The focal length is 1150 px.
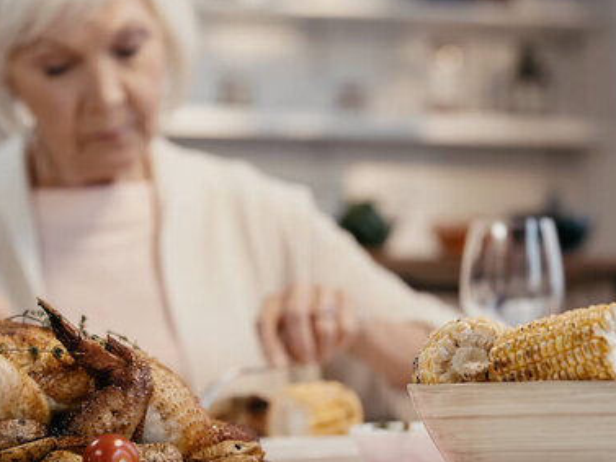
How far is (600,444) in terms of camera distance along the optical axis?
55 cm

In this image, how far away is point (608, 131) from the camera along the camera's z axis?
4194mm

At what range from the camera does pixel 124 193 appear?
2.02 meters

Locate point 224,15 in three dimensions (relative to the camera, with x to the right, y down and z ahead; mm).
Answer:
(-285, -736, 3933)

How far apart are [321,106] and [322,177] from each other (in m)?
0.25

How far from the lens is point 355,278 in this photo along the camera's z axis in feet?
6.86

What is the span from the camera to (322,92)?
405 centimetres

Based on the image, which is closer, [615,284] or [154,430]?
[154,430]

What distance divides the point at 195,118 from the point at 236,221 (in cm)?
161

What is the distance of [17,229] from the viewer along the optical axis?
192 centimetres

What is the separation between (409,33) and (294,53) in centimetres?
42

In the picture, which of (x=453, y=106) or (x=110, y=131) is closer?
(x=110, y=131)

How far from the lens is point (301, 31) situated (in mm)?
4033

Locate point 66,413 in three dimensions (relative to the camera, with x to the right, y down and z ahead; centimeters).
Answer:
(-14, 11, 67)

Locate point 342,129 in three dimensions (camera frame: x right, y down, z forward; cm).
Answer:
(11, -34, 386)

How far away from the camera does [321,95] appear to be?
13.3 ft

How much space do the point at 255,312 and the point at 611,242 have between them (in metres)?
2.39

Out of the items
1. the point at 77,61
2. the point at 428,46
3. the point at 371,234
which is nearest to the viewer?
the point at 77,61

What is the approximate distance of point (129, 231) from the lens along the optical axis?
2017 millimetres

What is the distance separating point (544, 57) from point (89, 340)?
3833mm

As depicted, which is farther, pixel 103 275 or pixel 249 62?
pixel 249 62

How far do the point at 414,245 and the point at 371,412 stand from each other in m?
2.23

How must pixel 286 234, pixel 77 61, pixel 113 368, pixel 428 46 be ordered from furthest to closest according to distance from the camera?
pixel 428 46
pixel 286 234
pixel 77 61
pixel 113 368
